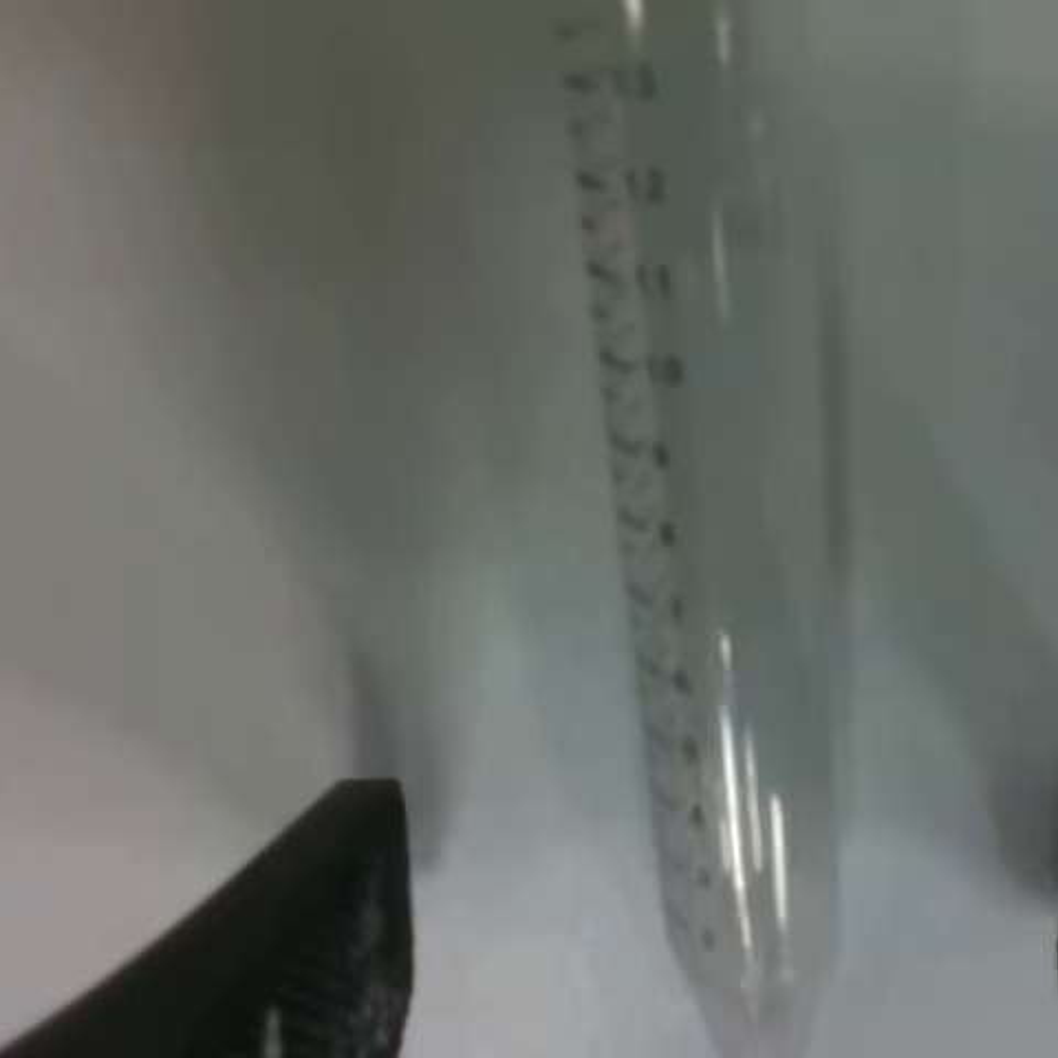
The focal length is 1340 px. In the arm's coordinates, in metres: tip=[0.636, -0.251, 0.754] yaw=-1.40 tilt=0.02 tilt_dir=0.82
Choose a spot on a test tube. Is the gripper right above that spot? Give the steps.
Test tube: at (699, 554)
Going straight down, the gripper lands at: (717, 809)
Offset right in the image ≈ -0.002 m
Offset up in the image ≈ 0.027 m
Image right, in the arm's axes = (cos(yaw), sin(yaw)) = (cos(-1.40), sin(-1.40)) = (0.170, -0.985)
Image up, in the arm's axes = (-sin(yaw), cos(yaw)) = (0.985, 0.170)
Move = offset right * image right + offset up * image up = -0.002 * (0.170, -0.985) + 0.027 * (0.985, 0.170) = (0.026, 0.007) m
Target = tip + move = (0.636, -0.251) + (0.026, 0.007) = (0.662, -0.244) m
Distance to move = sqrt(0.026^2 + 0.007^2) = 0.027 m
Lined up (within 0.02 m)? 0.027 >= 0.02, so no
